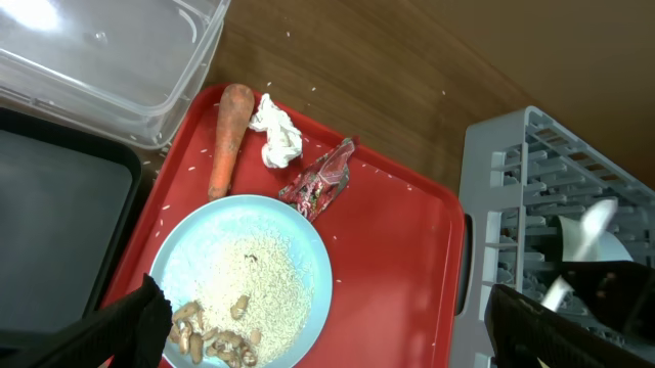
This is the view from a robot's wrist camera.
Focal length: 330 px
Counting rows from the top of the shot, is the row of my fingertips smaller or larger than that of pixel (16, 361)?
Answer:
smaller
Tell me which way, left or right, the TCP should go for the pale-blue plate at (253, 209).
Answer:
left
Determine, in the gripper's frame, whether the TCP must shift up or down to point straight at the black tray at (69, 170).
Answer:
down
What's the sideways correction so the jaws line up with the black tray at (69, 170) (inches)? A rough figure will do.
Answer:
left 9
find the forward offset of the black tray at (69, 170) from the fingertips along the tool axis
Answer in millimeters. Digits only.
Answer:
200
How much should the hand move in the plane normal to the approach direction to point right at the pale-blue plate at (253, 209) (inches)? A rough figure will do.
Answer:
left 3 / down 4
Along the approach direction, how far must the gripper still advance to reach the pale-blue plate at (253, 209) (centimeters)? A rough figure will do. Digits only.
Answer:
24
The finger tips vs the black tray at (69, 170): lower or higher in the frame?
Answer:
lower
